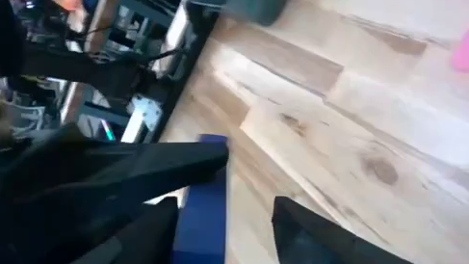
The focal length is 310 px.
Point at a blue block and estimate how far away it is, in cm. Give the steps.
Pixel: (199, 247)
Edge pixels: (176, 239), (226, 241)
Size in the image = √((226 - 176)² + (241 - 239)²) = 50 px
True size ≈ 1.3 cm
Depth = focal length · true size / size in the image = 310 · 1.3 / 50 = 8.1 cm
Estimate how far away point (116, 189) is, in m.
0.108
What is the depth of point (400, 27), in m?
0.295
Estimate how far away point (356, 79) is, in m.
0.322
